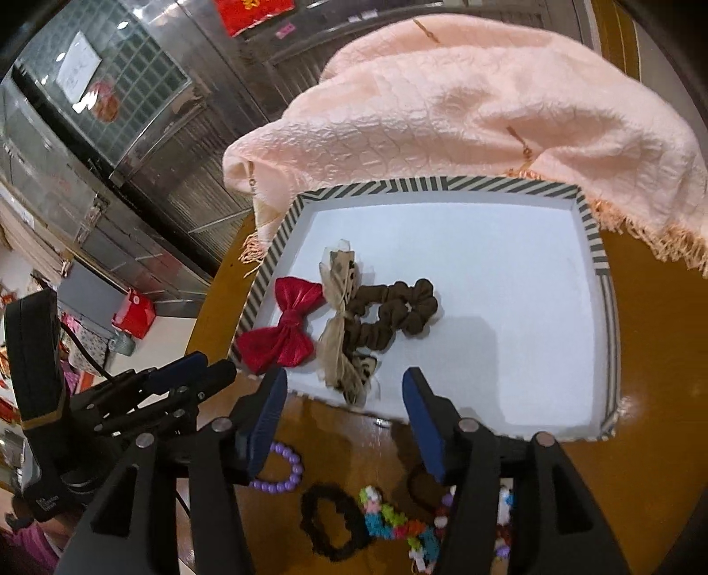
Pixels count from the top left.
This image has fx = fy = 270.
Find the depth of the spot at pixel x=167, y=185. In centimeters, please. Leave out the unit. 84.5
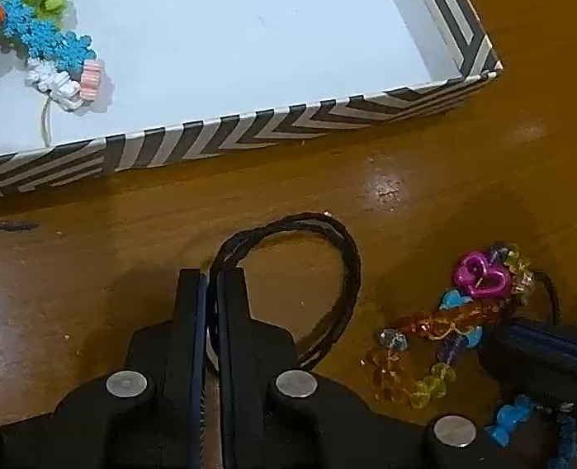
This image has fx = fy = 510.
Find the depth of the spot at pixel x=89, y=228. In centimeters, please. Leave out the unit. 14.5
